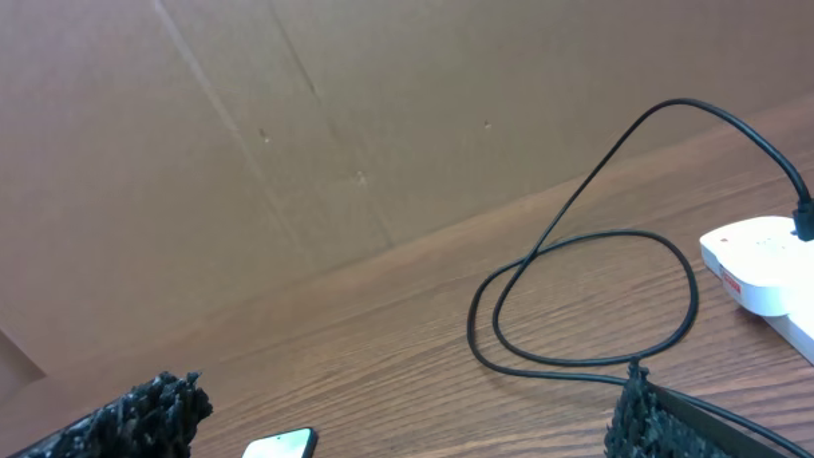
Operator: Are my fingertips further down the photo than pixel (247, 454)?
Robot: No.
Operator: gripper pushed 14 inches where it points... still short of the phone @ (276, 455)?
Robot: no
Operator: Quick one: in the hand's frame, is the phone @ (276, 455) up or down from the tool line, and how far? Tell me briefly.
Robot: It's 10.1 inches down in the gripper's frame.
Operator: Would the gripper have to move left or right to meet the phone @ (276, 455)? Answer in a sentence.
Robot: Relative to the end effector, the phone @ (276, 455) falls on the left.
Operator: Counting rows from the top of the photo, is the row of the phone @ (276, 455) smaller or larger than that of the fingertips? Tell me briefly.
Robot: The row number is larger for the phone @ (276, 455).
